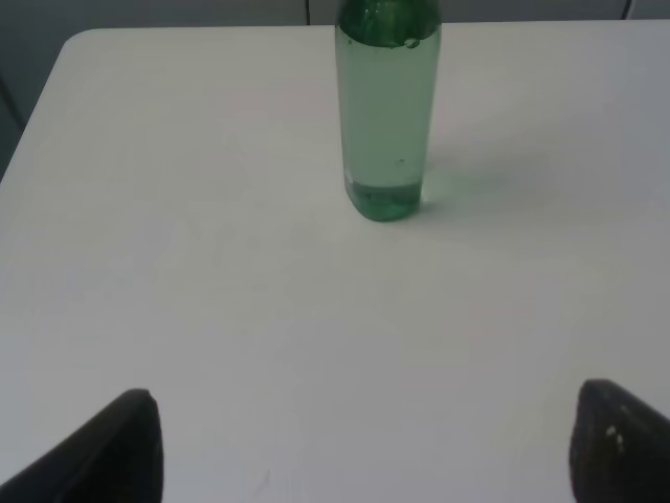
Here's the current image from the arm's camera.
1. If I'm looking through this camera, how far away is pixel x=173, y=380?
About 16 in.
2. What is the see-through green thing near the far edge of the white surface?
It is a glass bottle with liquid in it.
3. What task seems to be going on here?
The gripper seems to be getting ready to reach for something on the table.
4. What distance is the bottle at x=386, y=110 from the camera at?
That's 16 in.
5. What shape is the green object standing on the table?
Roughly cylindrical
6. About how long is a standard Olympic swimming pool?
50 metres
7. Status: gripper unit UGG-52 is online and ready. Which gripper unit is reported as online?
The gripper unit reported as online is UGG-52.
